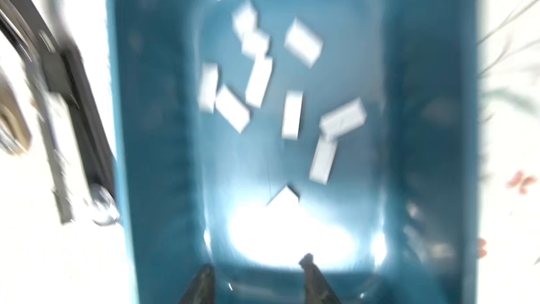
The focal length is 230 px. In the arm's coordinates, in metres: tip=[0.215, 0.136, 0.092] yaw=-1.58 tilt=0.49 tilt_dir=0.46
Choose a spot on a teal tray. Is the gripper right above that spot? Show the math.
Teal tray: at (155, 121)
Spot straight below the gripper: (282, 211)
Error right in the picture ~ -0.076 m
Error up in the picture ~ 0.062 m
Picture right, in the arm's axes = (cos(yaw), sin(yaw)) = (cos(-1.58), sin(-1.58)) = (-0.009, -1.000)
Picture up, in the arm's axes = (-sin(yaw), cos(yaw)) = (1.000, -0.009)
Move = error right * picture right + error up * picture up = -0.076 * (-0.009, -1.000) + 0.062 * (1.000, -0.009) = (0.063, 0.075) m
Target = tip + move = (0.215, 0.136) + (0.063, 0.075) = (0.278, 0.211) m
Distance to move = sqrt(0.063**2 + 0.075**2) = 0.098 m
Lined up (within 0.02 m)? 0.098 >= 0.02, so no
